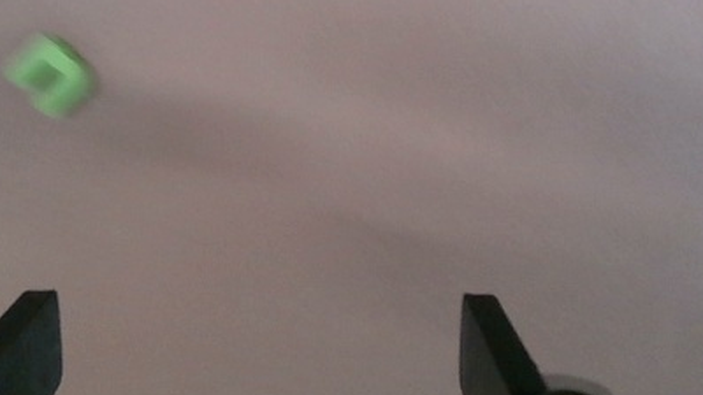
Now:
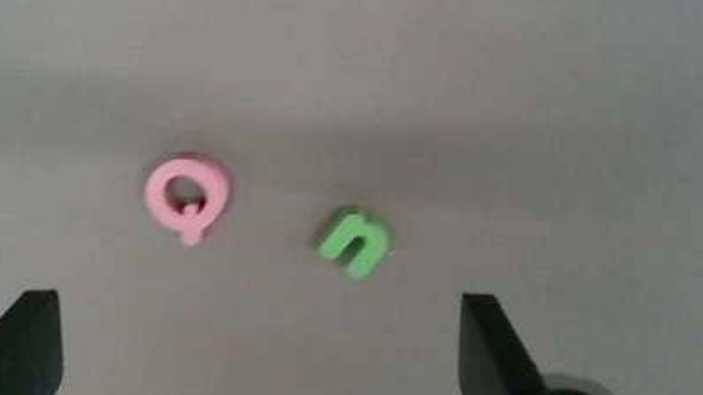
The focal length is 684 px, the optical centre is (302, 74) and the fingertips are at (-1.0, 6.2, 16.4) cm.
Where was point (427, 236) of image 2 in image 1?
[131, 87]
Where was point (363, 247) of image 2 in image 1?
[59, 83]
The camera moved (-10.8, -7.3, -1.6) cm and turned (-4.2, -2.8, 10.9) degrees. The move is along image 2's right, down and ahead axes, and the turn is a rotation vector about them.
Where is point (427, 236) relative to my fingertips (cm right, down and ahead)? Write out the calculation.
Same point in image 1: (131, 87)
Lens distortion: small
Corrected for the turn = (131, 87) rotated by (4.2, 2.8, -10.9) degrees = (167, 66)
Parallax in x = 167 - 427 = -260 px
Pixels from centre = 167 - 302 = -135 px
Depth = (focal length * move right - pixels from centre * move ahead) / parallax = (684 * (-10.8) - (-135) * (-1.6)) / (-260) = (-7387.2 - 216) / (-260) = -7603.2 / (-260) = 29.2 cm
Right of the camera = (x - centre x) * depth / focal length = (427 - 302) * 29.2 / 684 = 5.3 cm
Down from the camera = (y - centre y) * depth / focal length = (236 - 74) * 29.2 / 684 = 6.9 cm
Offset = (right, down, depth) - fingertips = (5.3, 6.9, 29.2) - (-1.0, 6.2, 16.4) = (6.3, 0.7, 12.8) cm
Between the fingers? no
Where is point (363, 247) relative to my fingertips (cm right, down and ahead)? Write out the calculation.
Same point in image 1: (59, 83)
Lens distortion: small
Corrected for the turn = (59, 83) rotated by (4.2, 2.8, -10.9) degrees = (97, 75)
Parallax in x = 97 - 363 = -266 px
Pixels from centre = 97 - 302 = -205 px
Depth = (focal length * move right - pixels from centre * move ahead) / parallax = (684 * (-10.8) - (-205) * (-1.6)) / (-266) = (-7387.2 - 328) / (-266) = -7715.2 / (-266) = 29.0 cm
Right of the camera = (x - centre x) * depth / focal length = (363 - 302) * 29.0 / 684 = 2.6 cm
Down from the camera = (y - centre y) * depth / focal length = (247 - 74) * 29.0 / 684 = 7.3 cm
Offset = (right, down, depth) - fingertips = (2.6, 7.3, 29.0) - (-1.0, 6.2, 16.4) = (3.6, 1.1, 12.6) cm
Between the fingers? no
